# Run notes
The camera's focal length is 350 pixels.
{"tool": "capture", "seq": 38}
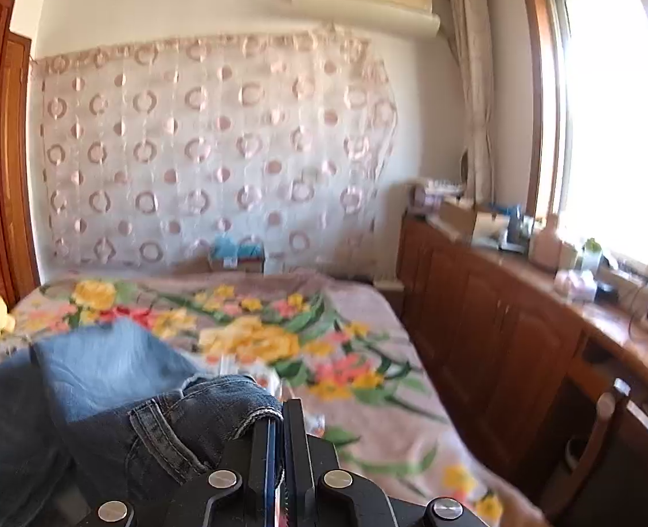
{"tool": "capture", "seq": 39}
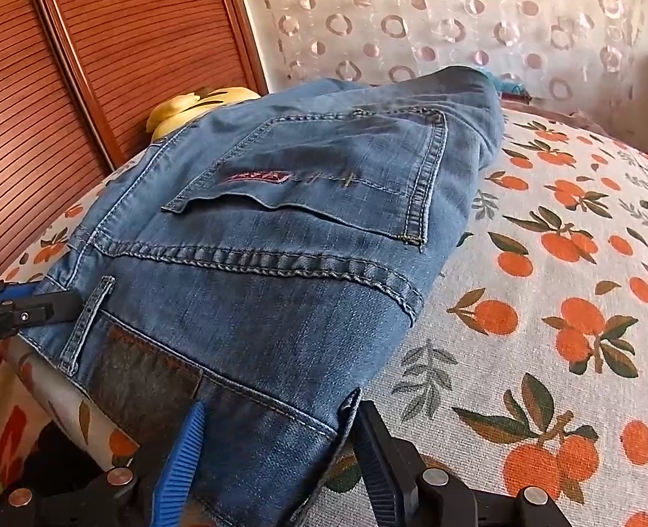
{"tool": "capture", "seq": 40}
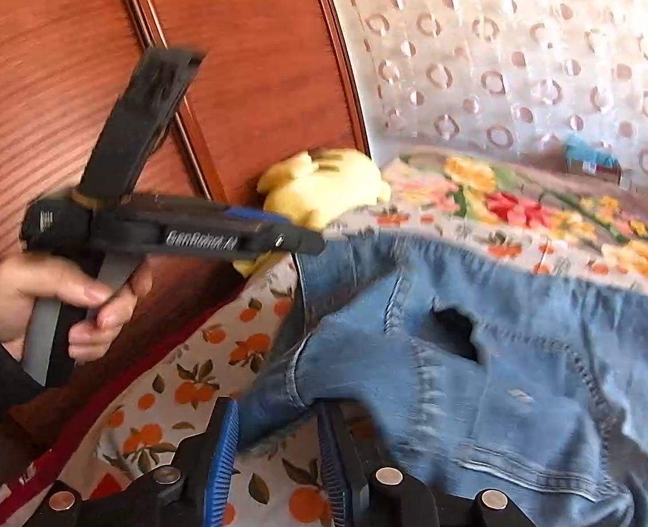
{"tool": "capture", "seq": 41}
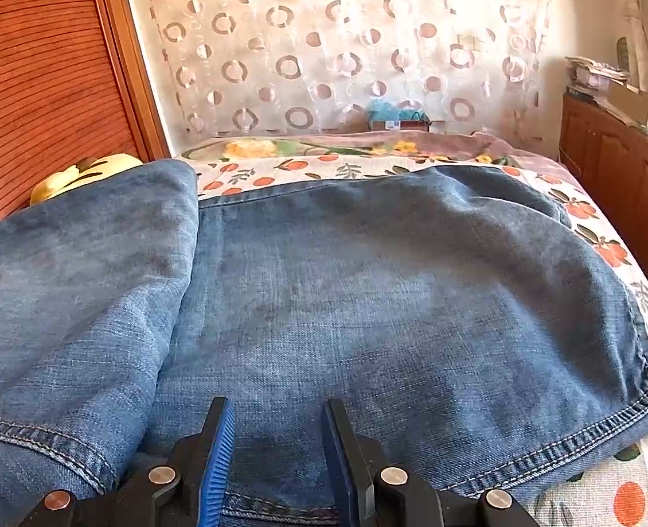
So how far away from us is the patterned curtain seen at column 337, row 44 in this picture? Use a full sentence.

From the viewpoint of this photo, the patterned curtain seen at column 337, row 44 is 1.7 m away.

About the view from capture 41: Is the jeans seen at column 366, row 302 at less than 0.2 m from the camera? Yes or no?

Yes.

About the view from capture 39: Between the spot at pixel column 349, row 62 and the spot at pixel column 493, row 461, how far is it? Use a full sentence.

The vector from the spot at pixel column 493, row 461 to the spot at pixel column 349, row 62 has a length of 2.1 m.

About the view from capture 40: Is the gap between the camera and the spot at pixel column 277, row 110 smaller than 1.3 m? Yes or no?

Yes.

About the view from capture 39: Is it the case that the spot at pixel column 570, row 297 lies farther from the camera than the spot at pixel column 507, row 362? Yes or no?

Yes.

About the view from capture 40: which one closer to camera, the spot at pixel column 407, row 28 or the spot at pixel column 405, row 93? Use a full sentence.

From the camera's viewpoint, the closer of the spot at pixel column 407, row 28 and the spot at pixel column 405, row 93 is the spot at pixel column 407, row 28.

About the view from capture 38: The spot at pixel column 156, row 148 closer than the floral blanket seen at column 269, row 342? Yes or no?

No.

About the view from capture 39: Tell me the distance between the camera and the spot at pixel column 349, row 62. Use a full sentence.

The depth of the spot at pixel column 349, row 62 is 1.8 m.

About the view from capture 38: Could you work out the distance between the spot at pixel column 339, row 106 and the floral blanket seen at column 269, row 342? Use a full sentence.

The actual distance between the spot at pixel column 339, row 106 and the floral blanket seen at column 269, row 342 is close to 1.6 m.

